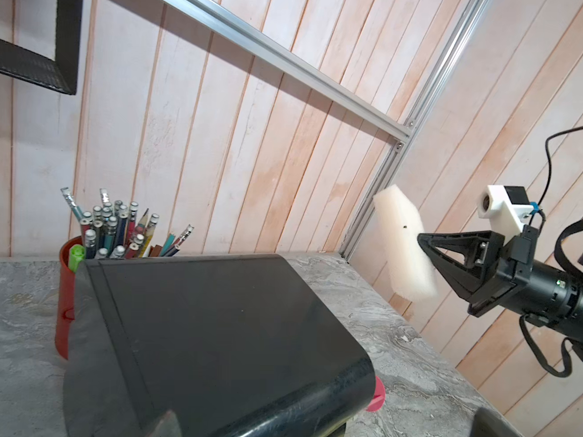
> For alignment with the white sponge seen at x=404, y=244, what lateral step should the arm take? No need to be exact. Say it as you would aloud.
eighty-two millimetres right
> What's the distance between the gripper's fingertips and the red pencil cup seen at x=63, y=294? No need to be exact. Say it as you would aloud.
three hundred thirty-seven millimetres
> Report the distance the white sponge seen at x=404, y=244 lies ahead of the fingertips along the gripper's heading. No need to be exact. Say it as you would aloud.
two hundred twelve millimetres
